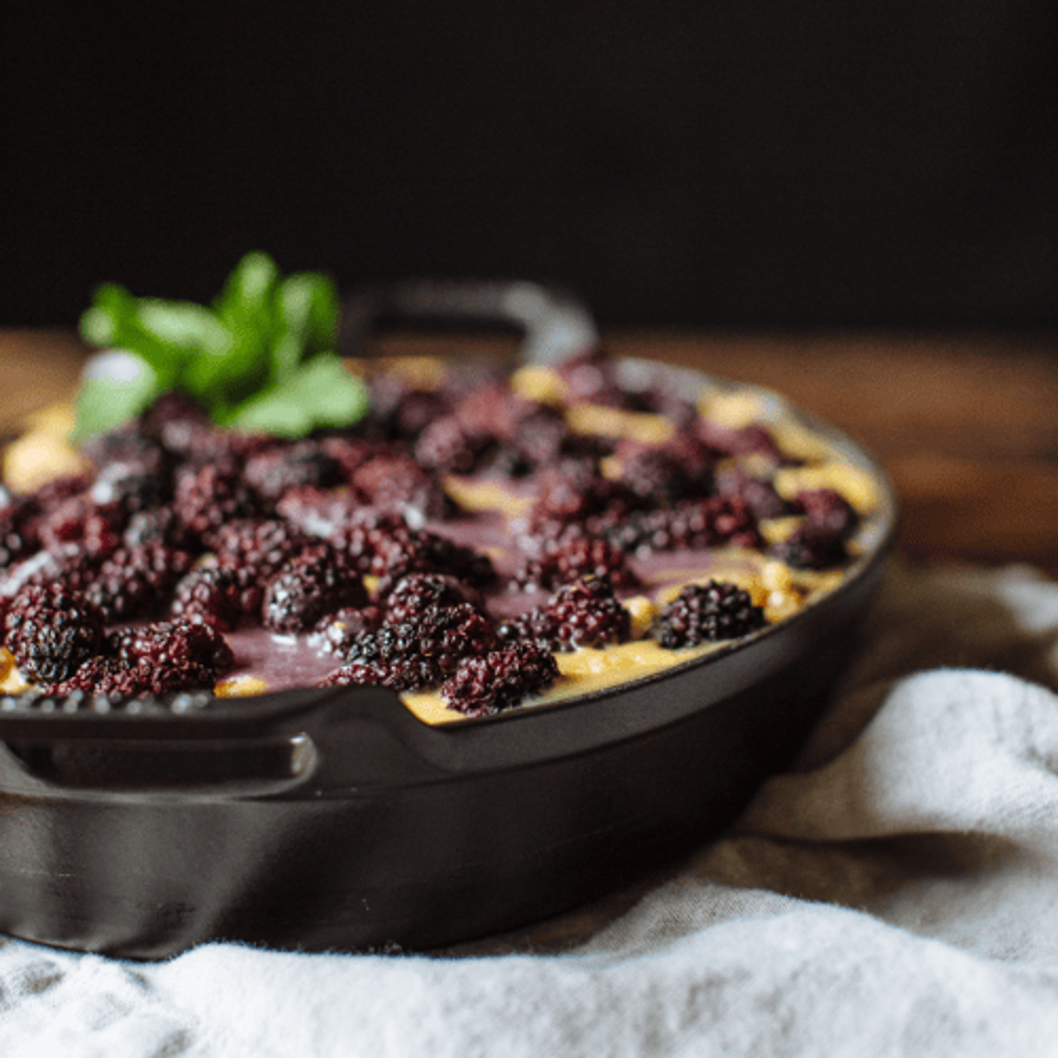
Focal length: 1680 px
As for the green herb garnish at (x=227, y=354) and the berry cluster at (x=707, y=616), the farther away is the green herb garnish.
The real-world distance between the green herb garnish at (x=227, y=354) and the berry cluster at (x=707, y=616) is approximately one hundred sixty-four millimetres.
